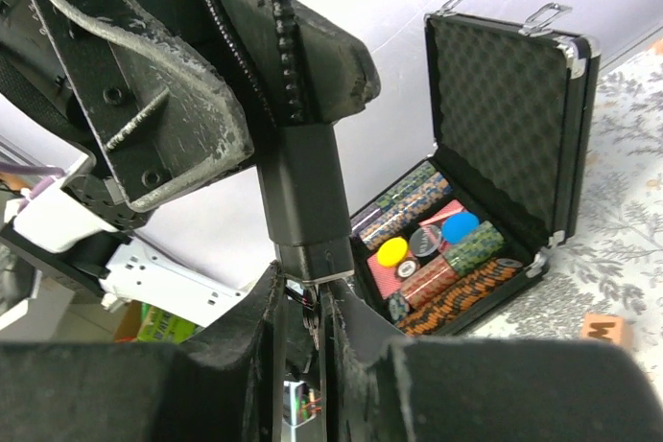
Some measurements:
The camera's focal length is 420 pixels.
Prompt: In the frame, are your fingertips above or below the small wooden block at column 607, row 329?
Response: above

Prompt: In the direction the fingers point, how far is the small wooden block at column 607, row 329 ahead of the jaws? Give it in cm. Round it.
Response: 7 cm

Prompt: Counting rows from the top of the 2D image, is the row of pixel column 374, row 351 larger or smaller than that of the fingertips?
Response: larger

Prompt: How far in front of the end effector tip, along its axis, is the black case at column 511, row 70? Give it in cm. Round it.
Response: 31 cm

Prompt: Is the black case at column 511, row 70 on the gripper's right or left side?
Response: right

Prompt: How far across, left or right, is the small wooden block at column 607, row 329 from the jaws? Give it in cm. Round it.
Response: 26 cm to the right

